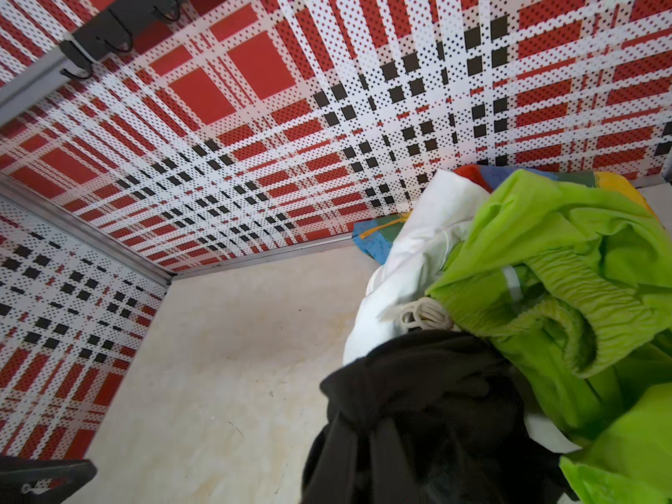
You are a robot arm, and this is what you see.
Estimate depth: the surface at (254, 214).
The distance between the lens and the surface at (254, 214) is 68.4 cm.
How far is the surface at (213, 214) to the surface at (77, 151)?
The distance of the surface at (213, 214) from the surface at (77, 151) is about 24.7 cm.
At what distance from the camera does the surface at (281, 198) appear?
The distance from the camera to the surface at (281, 198) comes out to 62.7 cm.
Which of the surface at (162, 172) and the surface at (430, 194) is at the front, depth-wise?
Of the surface at (162, 172) and the surface at (430, 194), the lower depth value goes to the surface at (430, 194).
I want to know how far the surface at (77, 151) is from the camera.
In this image, the depth of the surface at (77, 151) is roughly 58.3 cm.
